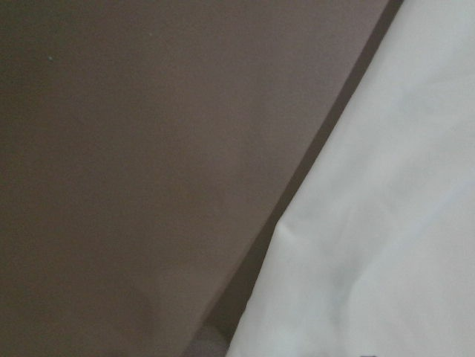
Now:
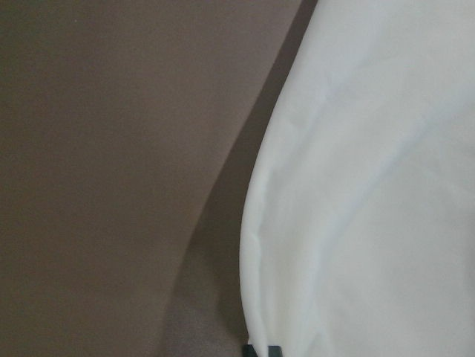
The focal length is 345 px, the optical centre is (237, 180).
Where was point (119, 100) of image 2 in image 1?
[186, 118]
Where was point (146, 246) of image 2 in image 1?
[203, 271]
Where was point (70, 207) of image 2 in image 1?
[129, 226]
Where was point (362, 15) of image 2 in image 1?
[440, 42]
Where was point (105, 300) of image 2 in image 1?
[158, 325]
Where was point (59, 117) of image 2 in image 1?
[125, 131]
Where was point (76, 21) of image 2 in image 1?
[148, 33]
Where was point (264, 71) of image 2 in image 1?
[335, 94]
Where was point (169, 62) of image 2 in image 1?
[239, 80]
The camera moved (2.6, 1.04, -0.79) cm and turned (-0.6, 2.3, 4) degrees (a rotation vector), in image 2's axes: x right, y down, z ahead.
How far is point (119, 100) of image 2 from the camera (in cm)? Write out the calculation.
In image 1: (186, 118)
Lens distortion: small
Corrected for the turn = (186, 118) rotated by (0.6, -2.3, -4) degrees = (167, 118)
Parallax in x = 167 - 119 = 48 px
Pixels from centre = 167 - 237 = -70 px
Depth = (focal length * move right - pixels from centre * move ahead) / parallax = (345 * 2.6 - (-70) * (-0.79)) / 48 = (897 - 55.3) / 48 = 841.7 / 48 = 17.5 cm
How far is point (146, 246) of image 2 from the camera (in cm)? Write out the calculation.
In image 1: (203, 271)
Lens distortion: small
Corrected for the turn = (203, 271) rotated by (0.6, -2.3, -4) degrees = (195, 270)
Parallax in x = 195 - 146 = 49 px
Pixels from centre = 195 - 237 = -42 px
Depth = (focal length * move right - pixels from centre * move ahead) / parallax = (345 * 2.6 - (-42) * (-0.79)) / 49 = (897 - 33.18) / 49 = 863.82 / 49 = 17.6 cm
